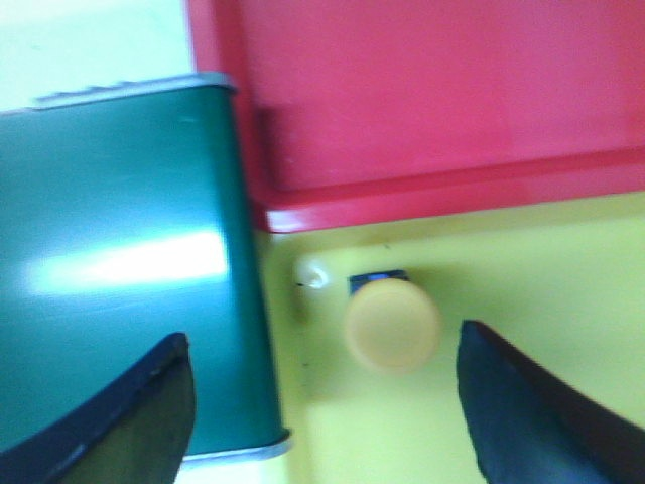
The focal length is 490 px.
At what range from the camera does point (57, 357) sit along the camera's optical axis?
0.668ft

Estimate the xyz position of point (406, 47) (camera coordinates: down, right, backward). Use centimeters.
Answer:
(-9.8, 4.7, -26.9)

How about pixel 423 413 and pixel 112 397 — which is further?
pixel 423 413

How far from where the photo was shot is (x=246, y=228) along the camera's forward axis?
205 millimetres

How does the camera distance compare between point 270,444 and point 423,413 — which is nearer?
point 270,444

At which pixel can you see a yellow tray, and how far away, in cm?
(544, 273), 26.4 cm

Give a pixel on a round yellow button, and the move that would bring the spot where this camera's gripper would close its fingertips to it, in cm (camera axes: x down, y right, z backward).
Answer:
(392,325), offset (0.5, 2.5, -7.5)

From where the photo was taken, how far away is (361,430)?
26.7 centimetres

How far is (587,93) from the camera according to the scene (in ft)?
0.87

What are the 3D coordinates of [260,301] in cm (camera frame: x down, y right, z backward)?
(3.0, -2.4, -20.6)

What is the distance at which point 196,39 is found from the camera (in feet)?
0.79

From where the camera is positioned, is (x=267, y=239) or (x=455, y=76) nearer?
(x=267, y=239)

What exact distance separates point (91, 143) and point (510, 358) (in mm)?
179

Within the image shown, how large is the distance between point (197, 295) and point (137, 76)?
143 millimetres

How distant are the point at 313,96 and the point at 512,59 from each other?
10.8 centimetres

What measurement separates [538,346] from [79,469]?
248mm

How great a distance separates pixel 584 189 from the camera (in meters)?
0.23

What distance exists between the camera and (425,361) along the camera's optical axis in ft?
0.63

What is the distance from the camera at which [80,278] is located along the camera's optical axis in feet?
0.67
